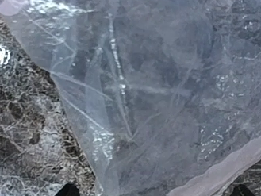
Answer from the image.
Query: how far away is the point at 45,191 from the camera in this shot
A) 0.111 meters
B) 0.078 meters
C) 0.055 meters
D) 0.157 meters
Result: D
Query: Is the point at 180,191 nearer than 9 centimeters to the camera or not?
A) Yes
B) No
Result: B
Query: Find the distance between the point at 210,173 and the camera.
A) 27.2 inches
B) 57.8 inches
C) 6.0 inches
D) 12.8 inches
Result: C
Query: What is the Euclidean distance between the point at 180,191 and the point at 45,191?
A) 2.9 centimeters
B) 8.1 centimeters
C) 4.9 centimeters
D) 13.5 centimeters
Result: B
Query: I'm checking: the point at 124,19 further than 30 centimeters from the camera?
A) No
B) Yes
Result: A
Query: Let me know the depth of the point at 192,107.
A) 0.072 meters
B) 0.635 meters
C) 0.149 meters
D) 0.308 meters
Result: C
